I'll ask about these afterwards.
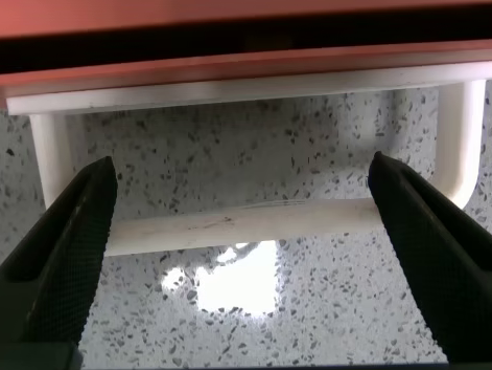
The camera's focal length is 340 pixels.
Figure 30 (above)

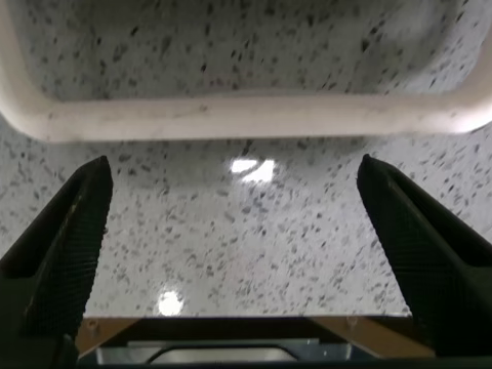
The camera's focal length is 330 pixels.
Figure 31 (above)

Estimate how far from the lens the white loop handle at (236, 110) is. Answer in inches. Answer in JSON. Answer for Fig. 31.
{"value_in": 3.7}
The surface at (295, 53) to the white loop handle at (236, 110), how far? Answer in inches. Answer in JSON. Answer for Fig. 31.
{"value_in": 1.7}
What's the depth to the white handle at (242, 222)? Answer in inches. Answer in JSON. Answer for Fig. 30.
{"value_in": 4.7}
